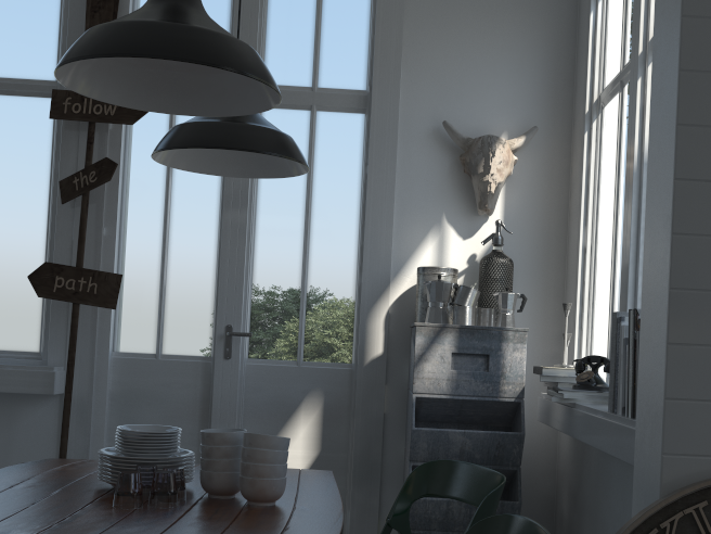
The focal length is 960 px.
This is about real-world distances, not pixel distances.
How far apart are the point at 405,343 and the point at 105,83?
2.29 meters

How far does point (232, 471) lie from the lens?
115 inches

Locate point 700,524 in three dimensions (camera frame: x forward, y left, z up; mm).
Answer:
(2416, -896, -668)

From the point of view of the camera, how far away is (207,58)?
2636 mm

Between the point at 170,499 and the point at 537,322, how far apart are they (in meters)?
21.7

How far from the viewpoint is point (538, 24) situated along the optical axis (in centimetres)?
501

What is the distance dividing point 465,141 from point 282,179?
0.96m

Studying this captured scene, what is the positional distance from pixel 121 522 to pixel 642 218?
218 centimetres

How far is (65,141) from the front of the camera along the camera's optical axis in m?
5.00

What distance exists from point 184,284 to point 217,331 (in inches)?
12.3

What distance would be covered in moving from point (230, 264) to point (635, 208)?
7.06 feet

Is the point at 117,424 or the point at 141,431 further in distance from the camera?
the point at 117,424

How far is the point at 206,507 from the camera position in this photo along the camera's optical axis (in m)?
2.78

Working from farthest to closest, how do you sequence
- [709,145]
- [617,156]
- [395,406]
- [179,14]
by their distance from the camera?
[395,406] > [617,156] > [179,14] > [709,145]

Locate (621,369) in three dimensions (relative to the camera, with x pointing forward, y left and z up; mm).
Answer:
(3133, -883, -339)

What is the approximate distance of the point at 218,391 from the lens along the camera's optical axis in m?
4.88

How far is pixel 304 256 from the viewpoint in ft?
16.4

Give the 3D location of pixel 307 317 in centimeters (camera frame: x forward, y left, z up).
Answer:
(497, 25, -26)

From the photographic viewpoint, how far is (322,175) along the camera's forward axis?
5030 mm

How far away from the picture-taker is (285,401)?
492cm

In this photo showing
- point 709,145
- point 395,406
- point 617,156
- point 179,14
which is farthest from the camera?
point 395,406

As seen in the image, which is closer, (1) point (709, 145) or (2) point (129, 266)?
(1) point (709, 145)

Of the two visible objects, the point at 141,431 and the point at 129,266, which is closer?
the point at 141,431
